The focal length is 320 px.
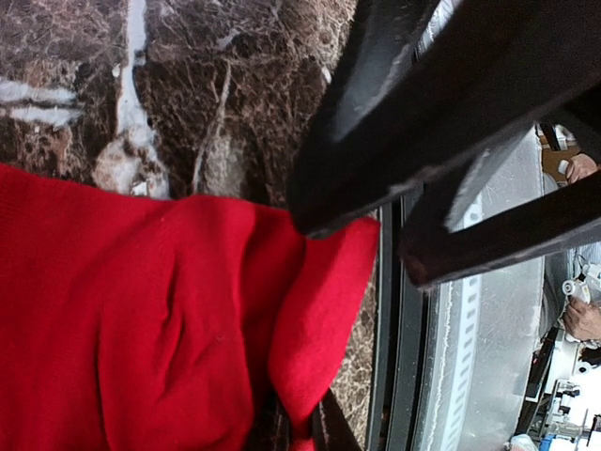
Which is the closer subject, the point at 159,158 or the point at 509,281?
the point at 159,158

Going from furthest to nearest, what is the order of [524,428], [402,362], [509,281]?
[524,428], [509,281], [402,362]

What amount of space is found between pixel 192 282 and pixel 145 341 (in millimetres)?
18

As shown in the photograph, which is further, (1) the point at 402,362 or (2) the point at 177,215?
(1) the point at 402,362

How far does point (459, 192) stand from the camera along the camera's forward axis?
6.9 cm

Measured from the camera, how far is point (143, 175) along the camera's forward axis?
0.072 m

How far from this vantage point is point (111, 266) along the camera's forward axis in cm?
6.2

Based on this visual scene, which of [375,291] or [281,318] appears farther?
[375,291]

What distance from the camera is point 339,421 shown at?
66 mm

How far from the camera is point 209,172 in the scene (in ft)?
0.274

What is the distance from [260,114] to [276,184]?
2.2 centimetres

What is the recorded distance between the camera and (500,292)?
24.1cm

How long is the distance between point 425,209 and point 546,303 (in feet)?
2.670

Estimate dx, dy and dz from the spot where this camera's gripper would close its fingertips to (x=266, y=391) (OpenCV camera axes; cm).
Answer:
(-0.9, -0.7, -1.1)

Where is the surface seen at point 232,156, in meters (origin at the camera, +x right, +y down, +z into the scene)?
(-0.017, -0.020, 0.088)

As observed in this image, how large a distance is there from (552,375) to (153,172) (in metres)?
0.928

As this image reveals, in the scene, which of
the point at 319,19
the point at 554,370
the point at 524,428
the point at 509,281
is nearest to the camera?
the point at 319,19

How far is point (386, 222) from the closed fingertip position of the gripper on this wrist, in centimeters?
7.8

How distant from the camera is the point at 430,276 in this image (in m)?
0.070

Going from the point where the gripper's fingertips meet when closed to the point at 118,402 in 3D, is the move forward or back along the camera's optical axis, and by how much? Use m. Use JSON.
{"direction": "back", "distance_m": 0.032}

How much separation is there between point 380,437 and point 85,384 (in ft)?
0.488

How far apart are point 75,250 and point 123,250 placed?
0.011 metres

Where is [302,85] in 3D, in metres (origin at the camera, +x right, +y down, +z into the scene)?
(0.003, -0.049, 0.105)

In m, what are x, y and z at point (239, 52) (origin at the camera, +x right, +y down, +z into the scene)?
(-0.016, -0.054, 0.089)

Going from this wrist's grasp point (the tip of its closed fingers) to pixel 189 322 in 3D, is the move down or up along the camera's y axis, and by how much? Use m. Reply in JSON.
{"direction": "up", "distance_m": 0.029}

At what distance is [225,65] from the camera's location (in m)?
0.086

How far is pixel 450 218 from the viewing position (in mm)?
70
